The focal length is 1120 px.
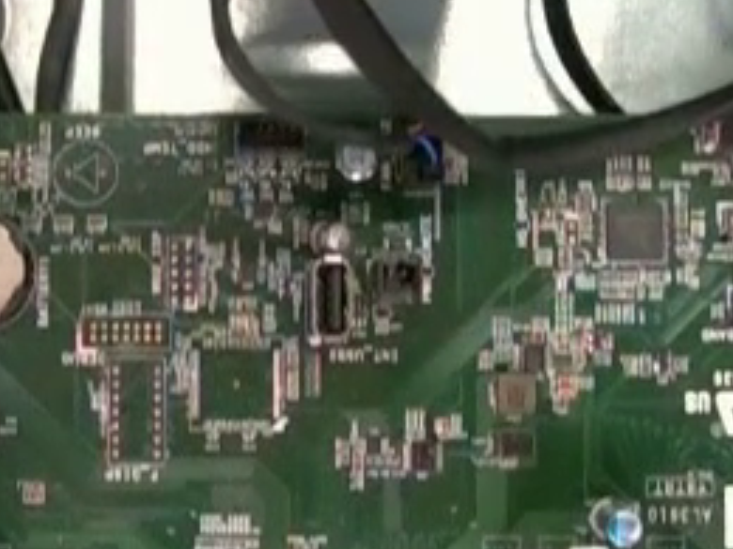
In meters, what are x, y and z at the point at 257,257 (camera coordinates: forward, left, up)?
(0.208, 0.020, 0.003)

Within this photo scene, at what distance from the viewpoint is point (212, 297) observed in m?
0.206

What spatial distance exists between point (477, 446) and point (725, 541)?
49mm

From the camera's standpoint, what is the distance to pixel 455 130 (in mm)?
184

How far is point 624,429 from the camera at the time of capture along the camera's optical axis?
214 mm

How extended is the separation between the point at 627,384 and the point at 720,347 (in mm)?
19

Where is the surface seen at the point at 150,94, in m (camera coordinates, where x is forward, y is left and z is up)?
(0.221, 0.043, 0.036)

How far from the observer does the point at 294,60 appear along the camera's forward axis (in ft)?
0.738

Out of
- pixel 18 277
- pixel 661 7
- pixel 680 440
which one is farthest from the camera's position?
pixel 661 7

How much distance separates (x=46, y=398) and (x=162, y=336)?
24 mm

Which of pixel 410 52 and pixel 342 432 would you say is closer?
pixel 342 432

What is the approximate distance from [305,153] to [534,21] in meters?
0.056

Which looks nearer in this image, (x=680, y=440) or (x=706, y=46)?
(x=680, y=440)

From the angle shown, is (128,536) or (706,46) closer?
(128,536)

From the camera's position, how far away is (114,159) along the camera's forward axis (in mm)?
206

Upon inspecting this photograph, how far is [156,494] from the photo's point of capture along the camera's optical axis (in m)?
0.201

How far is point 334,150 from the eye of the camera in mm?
211

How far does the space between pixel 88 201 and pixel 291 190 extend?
3.8cm

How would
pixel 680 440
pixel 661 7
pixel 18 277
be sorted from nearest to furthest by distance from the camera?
pixel 18 277, pixel 680 440, pixel 661 7

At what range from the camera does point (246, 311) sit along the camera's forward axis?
0.677 ft

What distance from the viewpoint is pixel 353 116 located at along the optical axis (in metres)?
0.213

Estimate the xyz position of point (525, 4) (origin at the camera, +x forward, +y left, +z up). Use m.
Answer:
(0.232, -0.031, 0.054)

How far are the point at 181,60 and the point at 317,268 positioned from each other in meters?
0.057
